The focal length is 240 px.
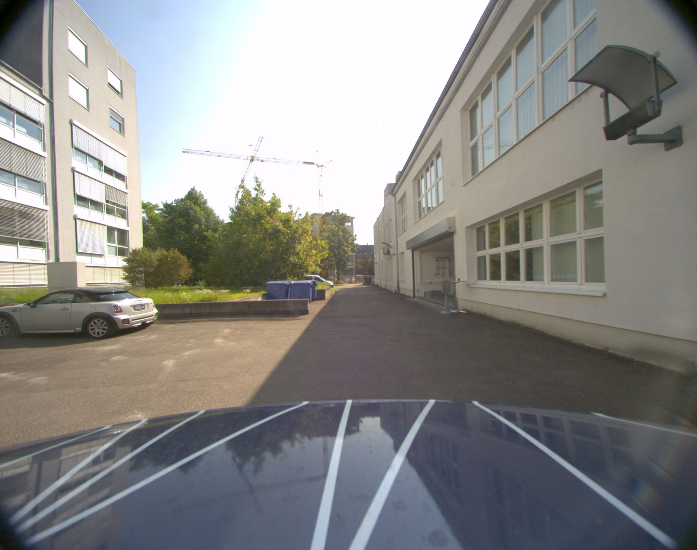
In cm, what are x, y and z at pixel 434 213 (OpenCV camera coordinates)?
(407, -307, 1173)

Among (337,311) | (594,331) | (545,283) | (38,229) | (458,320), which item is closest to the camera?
(594,331)

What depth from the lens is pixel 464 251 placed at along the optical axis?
8928 mm

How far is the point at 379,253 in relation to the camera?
1200 inches

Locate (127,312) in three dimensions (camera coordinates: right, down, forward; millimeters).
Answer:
(-6389, 997, 7041)

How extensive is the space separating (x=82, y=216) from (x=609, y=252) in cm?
2558

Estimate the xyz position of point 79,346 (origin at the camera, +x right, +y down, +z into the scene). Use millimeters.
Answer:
(-7131, 1812, 6448)

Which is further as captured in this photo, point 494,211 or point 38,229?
point 38,229

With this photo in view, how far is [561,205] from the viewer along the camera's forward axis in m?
5.57

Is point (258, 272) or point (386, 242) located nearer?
point (258, 272)

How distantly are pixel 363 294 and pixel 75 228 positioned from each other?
67.6 ft

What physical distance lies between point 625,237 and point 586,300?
1.42 meters

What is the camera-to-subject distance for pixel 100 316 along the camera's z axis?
6.58 meters

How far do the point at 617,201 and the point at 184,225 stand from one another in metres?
35.5

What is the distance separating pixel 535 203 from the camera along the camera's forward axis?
5577mm

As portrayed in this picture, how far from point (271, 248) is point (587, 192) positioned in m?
20.4

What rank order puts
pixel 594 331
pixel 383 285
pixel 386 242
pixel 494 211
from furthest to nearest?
pixel 383 285, pixel 386 242, pixel 494 211, pixel 594 331

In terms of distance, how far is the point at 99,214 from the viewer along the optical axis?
17.6 meters

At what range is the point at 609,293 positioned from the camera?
4.02 metres

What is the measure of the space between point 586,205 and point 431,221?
7.63 metres

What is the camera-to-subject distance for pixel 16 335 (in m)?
6.53

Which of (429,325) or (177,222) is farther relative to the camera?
(177,222)

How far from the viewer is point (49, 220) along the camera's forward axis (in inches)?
560
